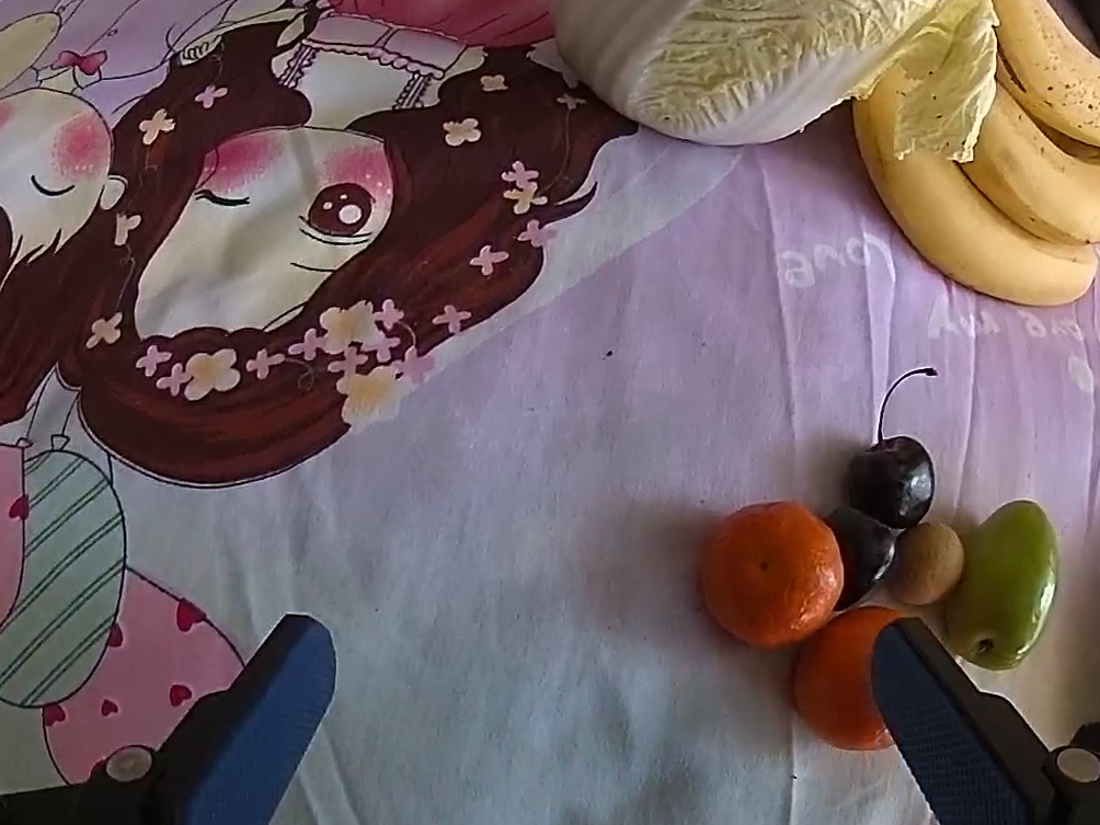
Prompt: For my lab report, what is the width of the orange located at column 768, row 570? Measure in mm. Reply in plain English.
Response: The physical width of the orange located at column 768, row 570 comes out to 37 mm.

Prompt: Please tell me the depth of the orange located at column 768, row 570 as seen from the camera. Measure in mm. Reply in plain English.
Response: In this image, the depth of the orange located at column 768, row 570 is roughly 159 mm.

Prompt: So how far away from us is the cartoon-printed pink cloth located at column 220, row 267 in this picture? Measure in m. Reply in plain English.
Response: From the lens, the cartoon-printed pink cloth located at column 220, row 267 is about 0.177 m away.

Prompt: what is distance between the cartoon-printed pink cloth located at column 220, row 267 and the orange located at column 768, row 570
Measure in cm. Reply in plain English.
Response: The 3D distance between the cartoon-printed pink cloth located at column 220, row 267 and the orange located at column 768, row 570 comes to 17.9 cm.

